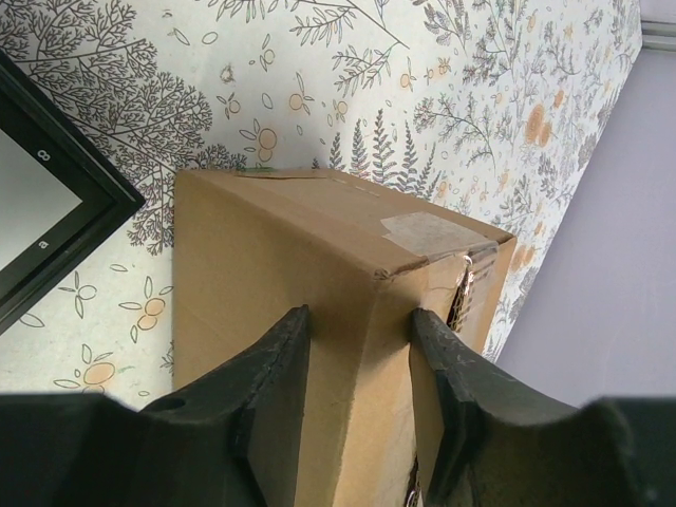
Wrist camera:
Relative to the camera, the point at column 277, row 153 sits at a depth of 23 centimeters.
Along the optical axis, the point at column 153, row 357 lies beyond the point at column 388, row 236 by 7 centimeters.
The photo places the point at column 429, row 99 at a depth of 31 centimeters.
The distance of the point at column 429, row 99 from the point at column 277, row 153 is about 13 centimeters.
From where the picture was taken, the point at column 465, row 358 is about 9 centimeters away.
Relative to the camera, the point at column 75, row 293 sits at a depth of 19 centimeters.
